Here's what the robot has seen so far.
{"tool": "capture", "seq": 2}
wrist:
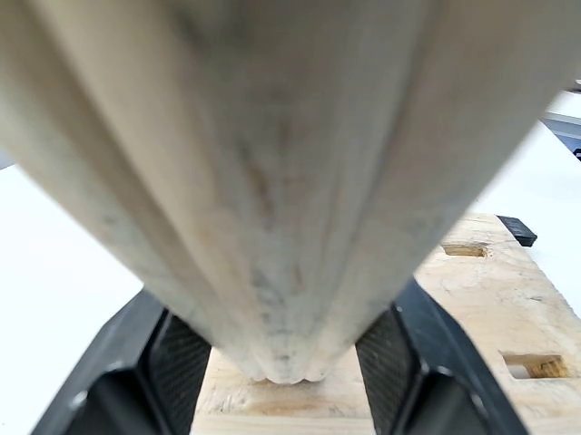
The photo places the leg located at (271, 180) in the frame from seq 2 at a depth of 3 cm.
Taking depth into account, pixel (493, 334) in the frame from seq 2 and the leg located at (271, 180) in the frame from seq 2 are 15 cm apart.
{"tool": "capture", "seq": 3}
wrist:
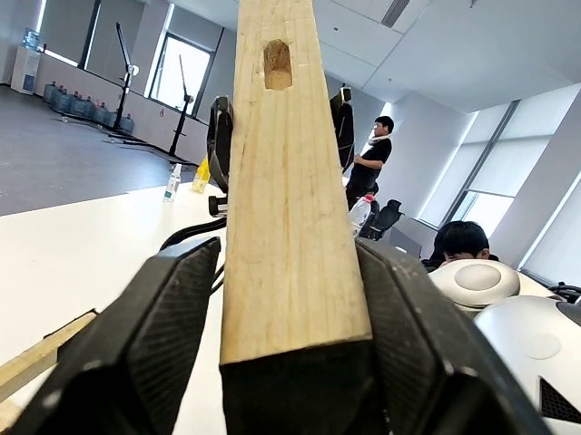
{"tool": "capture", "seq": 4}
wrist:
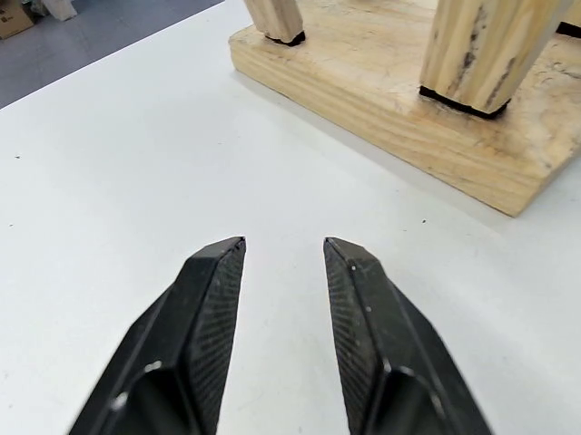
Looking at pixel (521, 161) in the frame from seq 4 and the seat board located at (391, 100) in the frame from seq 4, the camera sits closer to pixel (521, 161) in the frame from seq 4.
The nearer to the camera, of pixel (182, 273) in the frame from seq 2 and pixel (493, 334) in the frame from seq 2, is pixel (182, 273) in the frame from seq 2.
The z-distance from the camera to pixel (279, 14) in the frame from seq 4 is 18 cm.
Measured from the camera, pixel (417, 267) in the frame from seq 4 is 12 cm away.
